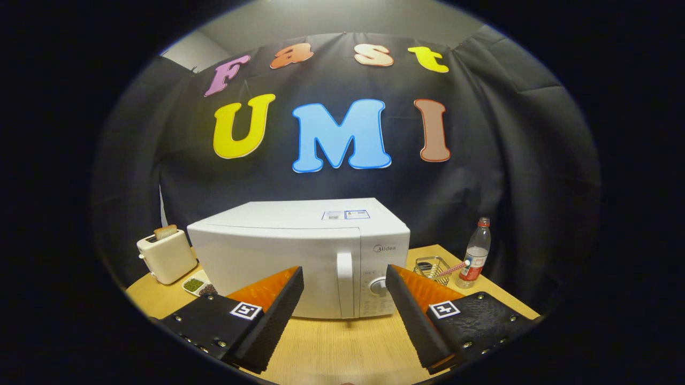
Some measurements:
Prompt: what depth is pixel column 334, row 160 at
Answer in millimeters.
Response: The camera is 601 millimeters from pixel column 334, row 160.

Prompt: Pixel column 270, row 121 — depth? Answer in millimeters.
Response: Its depth is about 581 millimeters.

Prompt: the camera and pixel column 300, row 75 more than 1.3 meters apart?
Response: no

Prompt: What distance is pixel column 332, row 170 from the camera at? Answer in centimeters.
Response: The camera is 61.0 centimeters from pixel column 332, row 170.

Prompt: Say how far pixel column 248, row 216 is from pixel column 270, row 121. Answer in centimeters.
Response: Roughly 48.4 centimeters in a straight line.

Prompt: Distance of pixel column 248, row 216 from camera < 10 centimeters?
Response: no

